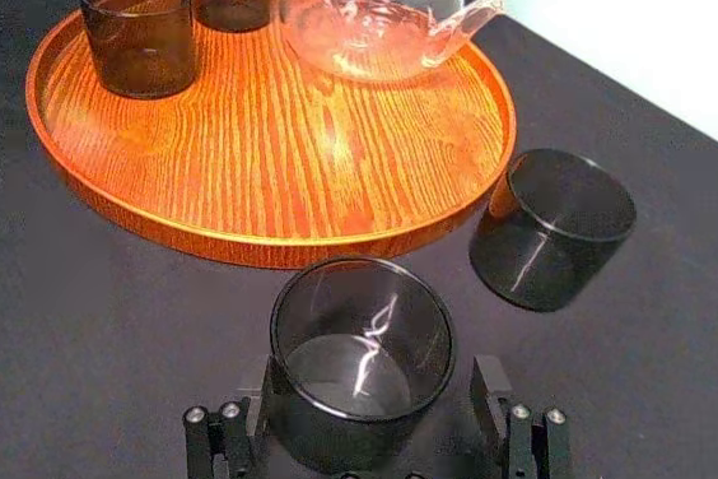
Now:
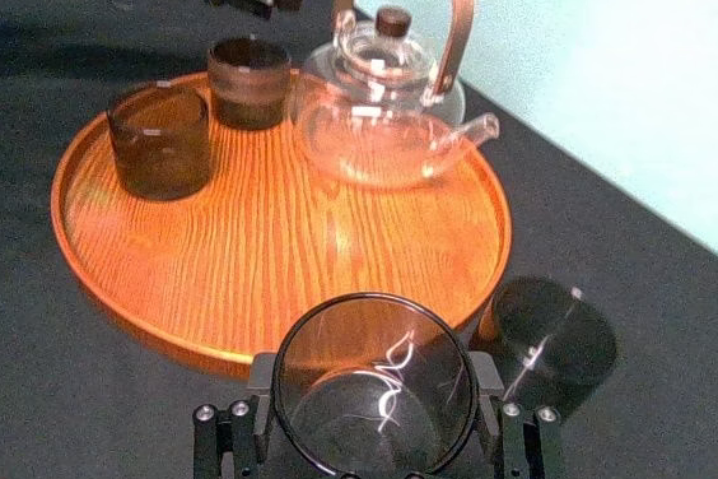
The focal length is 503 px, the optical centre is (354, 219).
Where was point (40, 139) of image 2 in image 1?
[7, 41]
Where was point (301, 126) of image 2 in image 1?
[290, 23]
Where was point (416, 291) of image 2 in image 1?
[421, 179]
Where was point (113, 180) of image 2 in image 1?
[93, 79]
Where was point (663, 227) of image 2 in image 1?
[668, 119]
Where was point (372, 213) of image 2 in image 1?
[370, 108]
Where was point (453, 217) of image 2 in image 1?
[455, 110]
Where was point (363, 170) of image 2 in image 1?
[358, 64]
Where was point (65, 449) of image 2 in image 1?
[66, 333]
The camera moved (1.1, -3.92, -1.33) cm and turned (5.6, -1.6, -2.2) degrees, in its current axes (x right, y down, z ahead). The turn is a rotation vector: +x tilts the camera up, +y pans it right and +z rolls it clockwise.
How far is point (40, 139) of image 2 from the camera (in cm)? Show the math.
Same point in image 1: (7, 41)
Lens distortion: small
Without the rotation = (7, 41) rotated by (-5.6, 1.6, 2.2) degrees = (43, 85)
Shift in y = 85 − 139 = -54 px
Pixels from centre = 85 − 219 = -134 px
Depth = (focal length × move down − pixels from centre × move ahead) ÷ shift = (503 × (-3.92) − (-134) × (-1.33)) ÷ (-54) = (-1971.76 − 178.22) ÷ (-54) = -2149.98 ÷ (-54) = 39.8 cm
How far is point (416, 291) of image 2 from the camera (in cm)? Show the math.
Same point in image 1: (421, 179)
Lens distortion: small
Without the rotation = (421, 179) rotated by (-5.6, 1.6, 2.2) degrees = (436, 231)
Shift in y = 231 − 291 = -60 px
Pixels from centre = 231 − 219 = 12 px
Depth = (focal length × move down − pixels from centre × move ahead) ÷ shift = (503 × (-3.92) − 12 × (-1.33)) ÷ (-60) = (-1971.76 − (-15.96)) ÷ (-60) = -1955.8 ÷ (-60) = 32.6 cm
